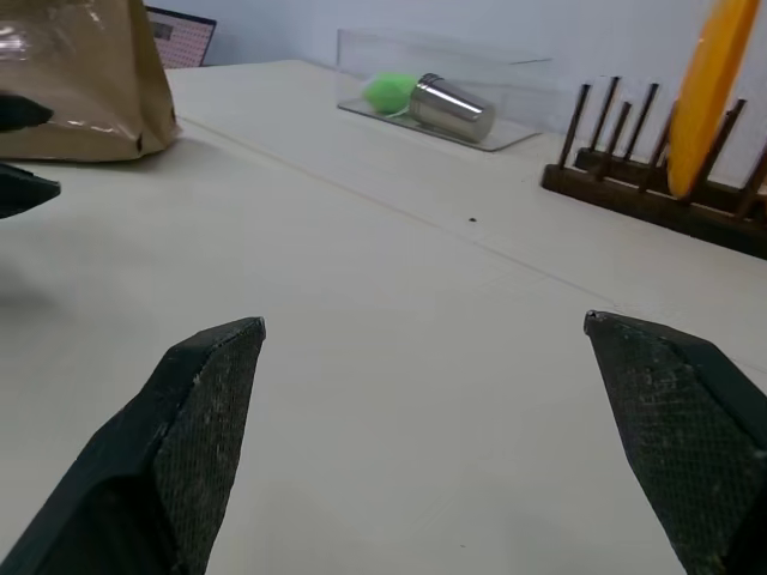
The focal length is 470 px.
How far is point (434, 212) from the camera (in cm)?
37.0
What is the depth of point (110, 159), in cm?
36.9
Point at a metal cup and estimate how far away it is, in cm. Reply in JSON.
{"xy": [444, 107], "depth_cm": 54.1}
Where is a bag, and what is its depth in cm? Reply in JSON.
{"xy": [78, 56], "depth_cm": 36.3}
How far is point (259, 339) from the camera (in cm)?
10.0
